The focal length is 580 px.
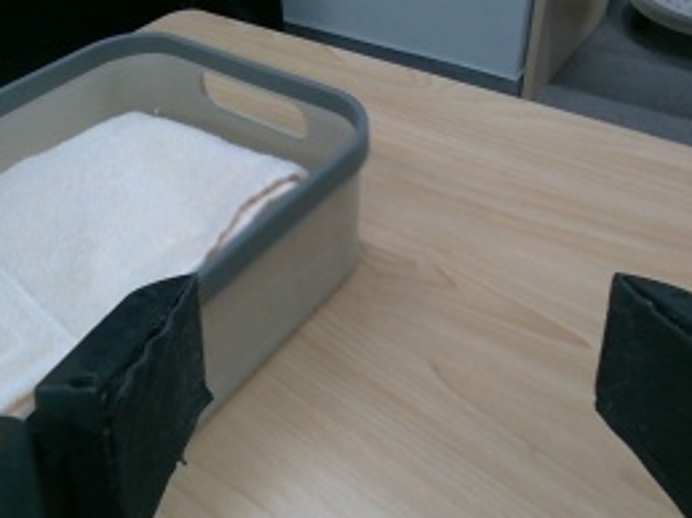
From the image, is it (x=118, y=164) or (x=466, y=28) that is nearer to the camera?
(x=118, y=164)

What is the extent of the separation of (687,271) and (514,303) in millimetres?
94

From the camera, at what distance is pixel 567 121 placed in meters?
0.403

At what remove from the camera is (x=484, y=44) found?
140.4cm

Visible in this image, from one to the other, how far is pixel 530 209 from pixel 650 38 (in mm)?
1586

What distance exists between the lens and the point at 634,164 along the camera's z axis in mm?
364

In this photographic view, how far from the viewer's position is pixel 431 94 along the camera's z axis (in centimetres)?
44.1

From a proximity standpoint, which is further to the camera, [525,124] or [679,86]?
[679,86]

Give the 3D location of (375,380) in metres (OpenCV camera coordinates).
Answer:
(0.014, 0.056, 0.267)

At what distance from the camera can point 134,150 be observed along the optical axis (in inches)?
11.98

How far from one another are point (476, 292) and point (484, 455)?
9.0 cm

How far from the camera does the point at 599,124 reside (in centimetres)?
39.6

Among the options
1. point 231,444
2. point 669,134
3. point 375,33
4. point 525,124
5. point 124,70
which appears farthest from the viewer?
point 375,33

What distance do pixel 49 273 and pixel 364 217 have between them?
6.80 inches

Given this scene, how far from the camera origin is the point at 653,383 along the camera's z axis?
0.084 m

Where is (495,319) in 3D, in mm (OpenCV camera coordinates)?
(74, 30, 286)

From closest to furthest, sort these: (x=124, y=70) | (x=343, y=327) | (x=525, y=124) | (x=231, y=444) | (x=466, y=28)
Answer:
(x=231, y=444) → (x=343, y=327) → (x=124, y=70) → (x=525, y=124) → (x=466, y=28)

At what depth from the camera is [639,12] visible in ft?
5.329

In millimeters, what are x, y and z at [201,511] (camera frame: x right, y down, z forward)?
(-58, 101, 230)

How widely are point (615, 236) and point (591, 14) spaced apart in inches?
60.35

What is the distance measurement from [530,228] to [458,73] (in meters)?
1.250

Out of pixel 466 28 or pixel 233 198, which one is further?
pixel 466 28

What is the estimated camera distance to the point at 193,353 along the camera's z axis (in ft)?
0.294
